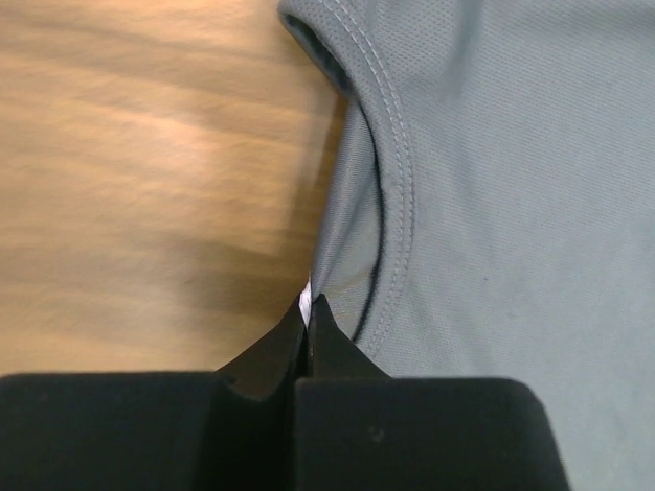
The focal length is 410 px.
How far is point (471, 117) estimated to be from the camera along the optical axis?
15.0cm

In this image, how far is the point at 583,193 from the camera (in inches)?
6.57

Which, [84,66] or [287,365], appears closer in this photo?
[287,365]

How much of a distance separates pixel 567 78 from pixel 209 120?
5.23 inches

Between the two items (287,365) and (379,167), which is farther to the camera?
(379,167)

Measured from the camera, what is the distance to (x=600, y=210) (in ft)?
0.558

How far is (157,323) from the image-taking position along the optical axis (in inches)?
5.80

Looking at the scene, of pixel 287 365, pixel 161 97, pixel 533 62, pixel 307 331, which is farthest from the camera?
pixel 533 62

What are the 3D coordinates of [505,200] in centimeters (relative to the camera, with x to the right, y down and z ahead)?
(7.0, -1.8, 16.0)

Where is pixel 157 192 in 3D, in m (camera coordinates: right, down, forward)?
(-0.056, -0.017, 0.135)

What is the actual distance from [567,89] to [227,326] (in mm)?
157

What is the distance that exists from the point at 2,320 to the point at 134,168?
0.070 m

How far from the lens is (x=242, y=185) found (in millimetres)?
139

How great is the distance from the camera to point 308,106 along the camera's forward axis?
5.36 inches

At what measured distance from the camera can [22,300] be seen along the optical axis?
0.137 meters

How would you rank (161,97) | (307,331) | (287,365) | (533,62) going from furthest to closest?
(533,62), (161,97), (307,331), (287,365)

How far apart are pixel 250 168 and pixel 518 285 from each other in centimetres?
11.8

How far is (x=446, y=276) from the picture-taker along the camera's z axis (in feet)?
0.528

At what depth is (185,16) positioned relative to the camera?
4.83 inches

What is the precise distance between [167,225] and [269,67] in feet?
0.203

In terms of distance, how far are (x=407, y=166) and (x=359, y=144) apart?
0.020 metres

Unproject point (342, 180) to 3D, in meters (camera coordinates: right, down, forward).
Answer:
(0.005, -0.022, 0.138)

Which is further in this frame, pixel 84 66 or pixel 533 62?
pixel 533 62
